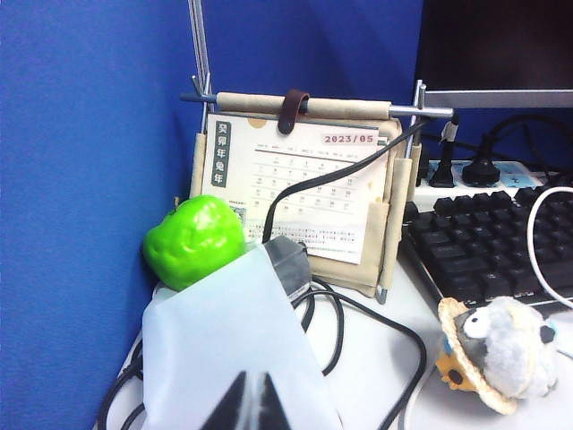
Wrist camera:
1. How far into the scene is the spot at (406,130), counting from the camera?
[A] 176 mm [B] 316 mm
B
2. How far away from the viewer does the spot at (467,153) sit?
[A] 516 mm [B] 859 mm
A
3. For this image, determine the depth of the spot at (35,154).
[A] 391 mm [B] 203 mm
B
